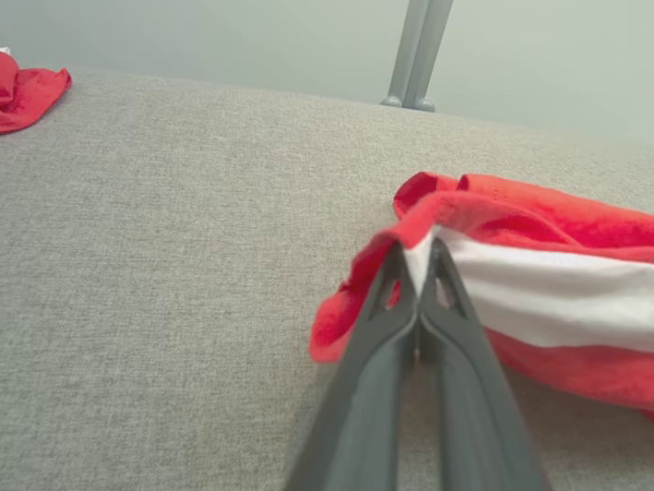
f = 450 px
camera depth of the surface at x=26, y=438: 16.3 centimetres.
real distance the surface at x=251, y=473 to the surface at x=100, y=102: 27.1 centimetres.
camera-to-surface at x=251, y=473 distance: 16.2 centimetres.
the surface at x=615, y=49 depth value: 70.3 centimetres.
